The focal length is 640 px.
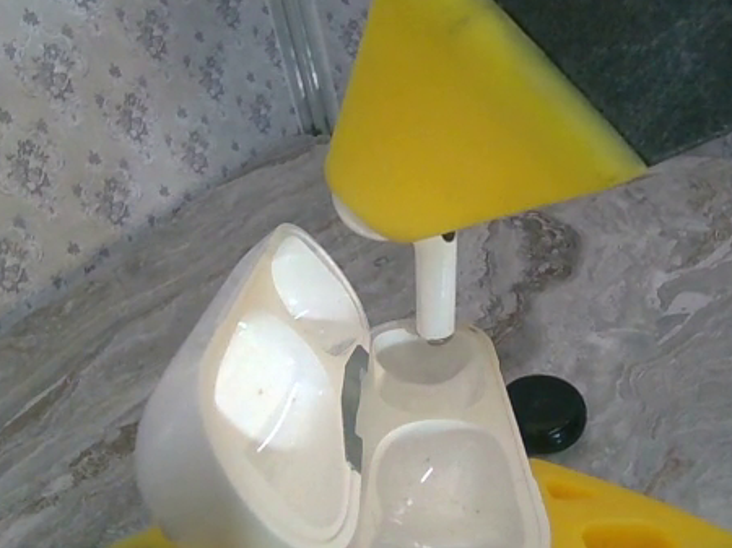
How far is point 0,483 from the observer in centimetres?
39.5

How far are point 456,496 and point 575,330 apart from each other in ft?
1.210

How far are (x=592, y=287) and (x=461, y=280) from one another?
0.097 m

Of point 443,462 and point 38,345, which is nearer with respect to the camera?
point 443,462

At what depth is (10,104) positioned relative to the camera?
55.2 cm

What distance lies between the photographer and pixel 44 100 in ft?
1.886

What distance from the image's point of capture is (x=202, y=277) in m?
0.553

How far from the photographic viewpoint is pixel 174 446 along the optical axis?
57mm

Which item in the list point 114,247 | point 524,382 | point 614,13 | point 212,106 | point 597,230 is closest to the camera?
point 614,13

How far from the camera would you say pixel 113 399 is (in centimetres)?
44.0

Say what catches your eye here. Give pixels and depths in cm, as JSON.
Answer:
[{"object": "flat black round disc", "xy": [549, 410], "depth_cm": 33.7}, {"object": "charging case", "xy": [440, 516], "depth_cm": 6.4}]

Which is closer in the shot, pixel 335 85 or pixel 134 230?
pixel 134 230

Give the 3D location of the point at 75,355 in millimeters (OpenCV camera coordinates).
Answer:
(-214, 60, 492)

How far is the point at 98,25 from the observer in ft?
1.996

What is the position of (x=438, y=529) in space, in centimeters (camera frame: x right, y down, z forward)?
(0.7, 2.5, 6.3)

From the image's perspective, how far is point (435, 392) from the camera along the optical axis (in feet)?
0.254

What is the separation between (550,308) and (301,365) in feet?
1.269

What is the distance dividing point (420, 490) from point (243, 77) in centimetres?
76.8
